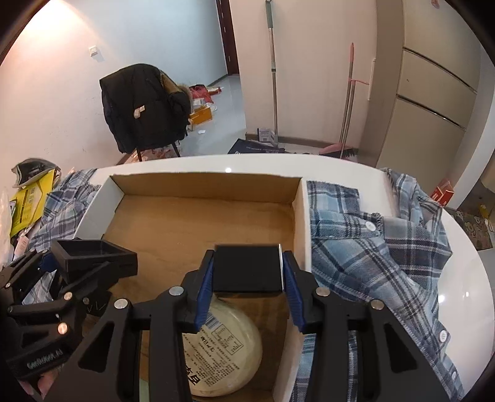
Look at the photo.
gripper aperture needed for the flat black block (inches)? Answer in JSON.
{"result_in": 1.5}
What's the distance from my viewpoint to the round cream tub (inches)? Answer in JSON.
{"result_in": 3.4}
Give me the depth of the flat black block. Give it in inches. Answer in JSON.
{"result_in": 4.1}
